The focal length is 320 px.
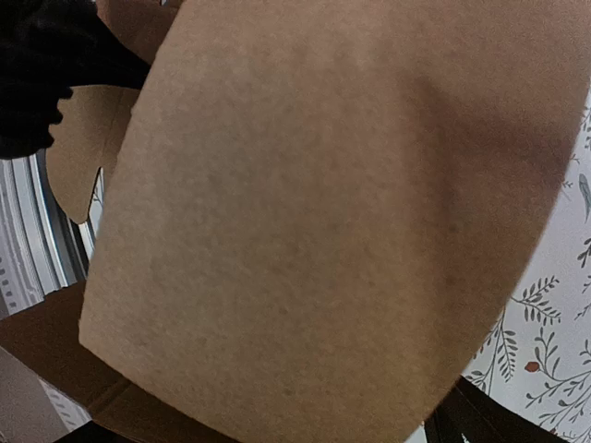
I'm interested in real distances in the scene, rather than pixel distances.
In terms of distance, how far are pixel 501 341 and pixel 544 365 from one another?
0.041m

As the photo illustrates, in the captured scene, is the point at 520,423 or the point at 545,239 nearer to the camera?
the point at 520,423

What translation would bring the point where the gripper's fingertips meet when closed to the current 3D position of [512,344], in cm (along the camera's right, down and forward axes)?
(11.4, 1.4, 3.9)

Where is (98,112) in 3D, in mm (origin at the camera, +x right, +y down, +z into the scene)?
(-117, -64, 154)

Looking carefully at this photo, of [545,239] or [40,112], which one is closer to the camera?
[40,112]

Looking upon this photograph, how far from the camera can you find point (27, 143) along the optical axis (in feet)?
0.134

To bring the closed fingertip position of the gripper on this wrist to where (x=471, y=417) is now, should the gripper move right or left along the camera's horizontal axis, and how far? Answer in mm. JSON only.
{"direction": "right", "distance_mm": 43}

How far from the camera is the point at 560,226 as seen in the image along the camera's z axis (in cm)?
11.9

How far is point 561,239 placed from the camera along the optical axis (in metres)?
0.120

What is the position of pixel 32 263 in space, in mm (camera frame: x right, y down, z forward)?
(-212, 35, 190)

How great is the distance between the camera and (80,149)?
0.529 feet

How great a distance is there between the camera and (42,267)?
187 mm

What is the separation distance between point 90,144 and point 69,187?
3.6cm

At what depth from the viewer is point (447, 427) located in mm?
75

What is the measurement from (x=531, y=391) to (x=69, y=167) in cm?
32.0

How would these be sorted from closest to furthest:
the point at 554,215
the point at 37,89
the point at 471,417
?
the point at 37,89 < the point at 471,417 < the point at 554,215

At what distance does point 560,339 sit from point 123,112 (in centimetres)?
27.8

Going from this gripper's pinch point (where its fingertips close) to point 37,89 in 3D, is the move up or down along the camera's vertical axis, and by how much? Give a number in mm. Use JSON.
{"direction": "up", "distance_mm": 74}

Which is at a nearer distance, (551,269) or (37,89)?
(37,89)

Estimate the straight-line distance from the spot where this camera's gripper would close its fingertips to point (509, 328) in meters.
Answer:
0.116

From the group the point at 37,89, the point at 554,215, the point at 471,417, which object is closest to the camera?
the point at 37,89

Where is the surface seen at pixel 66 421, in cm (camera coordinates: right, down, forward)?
(-24.0, 21.0, 22.0)

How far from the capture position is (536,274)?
0.125 meters

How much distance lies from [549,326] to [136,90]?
0.261m

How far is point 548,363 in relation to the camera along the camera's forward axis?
0.422ft

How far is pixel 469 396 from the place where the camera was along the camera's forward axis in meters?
0.065

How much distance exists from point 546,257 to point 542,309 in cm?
2.9
